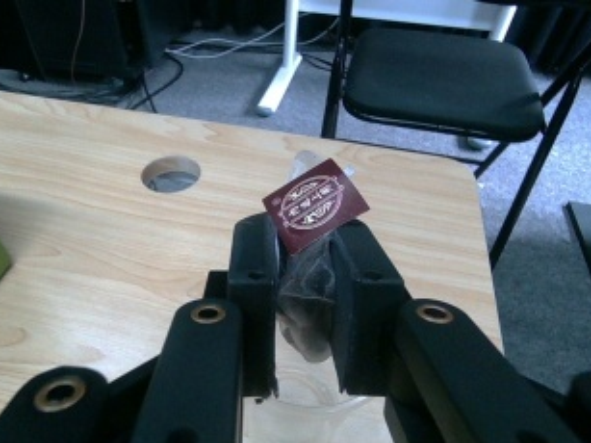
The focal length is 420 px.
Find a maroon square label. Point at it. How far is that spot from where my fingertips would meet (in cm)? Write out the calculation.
Where the fingertips would meet: pixel (288, 255), depth ≈ 11.2 cm
Maroon square label: pixel (316, 205), depth ≈ 9.7 cm
Forward = object depth − fingertip depth = 9.7 − 11.2 = -1.5 cm
Right of the fingertips ≈ 0.5 cm
Down from the fingertips ≈ -1.2 cm
Total distance = √(forward² + right² + down²) = √((-1.5)² + 0.5² + (-1.2)²) = 2.0 cm
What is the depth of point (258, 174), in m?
0.353
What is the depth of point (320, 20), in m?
1.849
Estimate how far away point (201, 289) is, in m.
0.271
